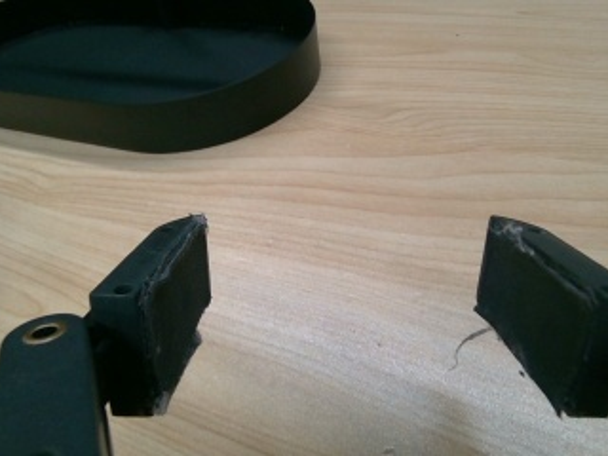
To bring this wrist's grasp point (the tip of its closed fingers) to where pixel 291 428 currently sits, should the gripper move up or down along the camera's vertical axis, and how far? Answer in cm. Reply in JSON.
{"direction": "down", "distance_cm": 5.0}

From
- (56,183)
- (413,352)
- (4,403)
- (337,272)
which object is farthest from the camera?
(56,183)

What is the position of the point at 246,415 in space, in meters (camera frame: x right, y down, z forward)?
(-0.017, 0.056, 0.123)

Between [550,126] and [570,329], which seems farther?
[550,126]

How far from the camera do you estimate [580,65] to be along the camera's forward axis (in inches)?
8.85

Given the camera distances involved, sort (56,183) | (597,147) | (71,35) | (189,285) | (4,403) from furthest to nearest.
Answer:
(71,35), (56,183), (597,147), (189,285), (4,403)

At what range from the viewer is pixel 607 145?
18.0cm

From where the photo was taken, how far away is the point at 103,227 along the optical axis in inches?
7.34

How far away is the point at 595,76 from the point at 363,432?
0.22 m

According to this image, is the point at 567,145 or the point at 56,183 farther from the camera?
the point at 56,183

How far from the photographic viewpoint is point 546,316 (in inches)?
3.03

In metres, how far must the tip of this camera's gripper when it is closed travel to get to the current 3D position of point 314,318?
0.04

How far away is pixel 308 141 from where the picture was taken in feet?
0.69

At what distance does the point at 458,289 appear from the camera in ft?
0.47

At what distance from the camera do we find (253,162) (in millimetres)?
203

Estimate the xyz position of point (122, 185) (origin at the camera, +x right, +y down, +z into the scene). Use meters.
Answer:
(-0.090, -0.021, 0.205)

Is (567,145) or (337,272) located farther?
(567,145)

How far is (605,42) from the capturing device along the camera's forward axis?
0.781 feet

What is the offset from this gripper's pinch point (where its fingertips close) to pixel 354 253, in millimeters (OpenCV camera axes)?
(9, 1, 46)

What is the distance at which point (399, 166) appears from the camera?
18.8 cm

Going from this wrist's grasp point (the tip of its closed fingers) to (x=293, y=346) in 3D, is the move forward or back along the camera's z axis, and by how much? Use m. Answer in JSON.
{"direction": "forward", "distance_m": 0.024}

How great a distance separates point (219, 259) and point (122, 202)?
0.215 ft

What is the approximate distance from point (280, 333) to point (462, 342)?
5.9 centimetres

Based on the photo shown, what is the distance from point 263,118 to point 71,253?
11.1 cm

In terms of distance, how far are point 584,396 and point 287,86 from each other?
0.622 ft

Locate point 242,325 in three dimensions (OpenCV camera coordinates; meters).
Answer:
(-0.021, 0.034, 0.144)

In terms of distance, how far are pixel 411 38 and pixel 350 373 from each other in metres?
0.23
